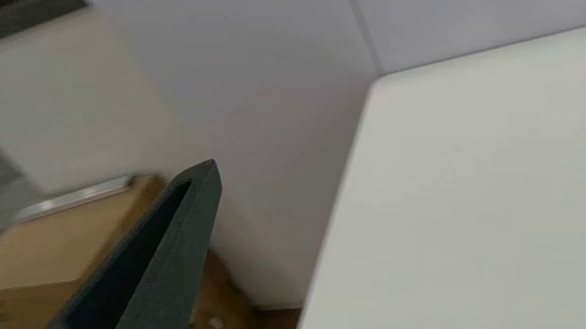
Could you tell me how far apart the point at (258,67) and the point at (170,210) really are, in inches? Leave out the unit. 31.2
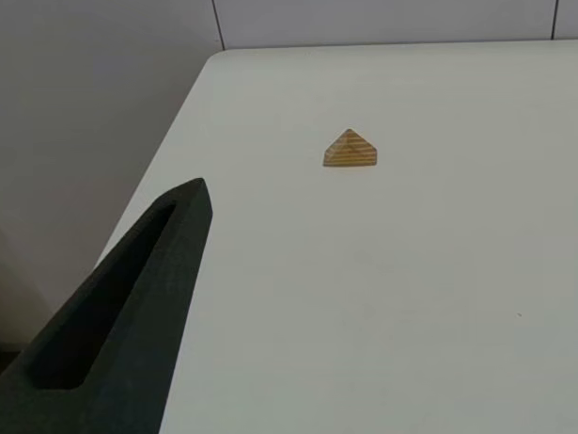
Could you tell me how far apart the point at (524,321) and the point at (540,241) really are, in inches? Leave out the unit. 3.2
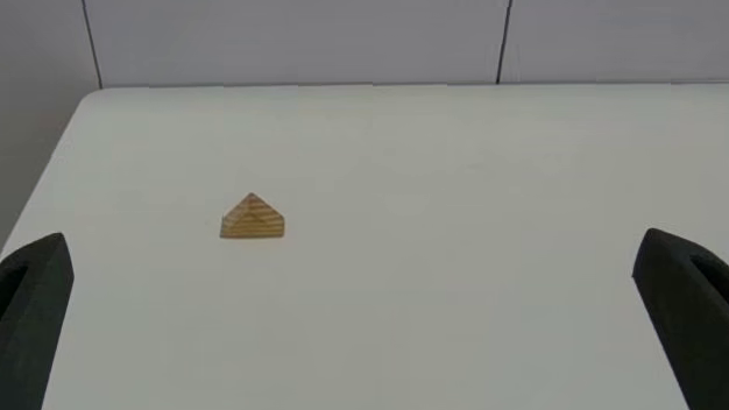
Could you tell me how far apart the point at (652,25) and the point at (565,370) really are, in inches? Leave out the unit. 16.5
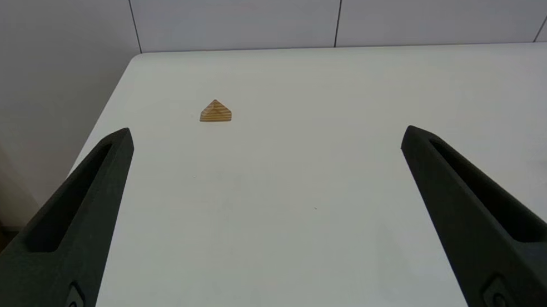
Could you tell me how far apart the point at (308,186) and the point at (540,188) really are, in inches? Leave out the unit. 11.0
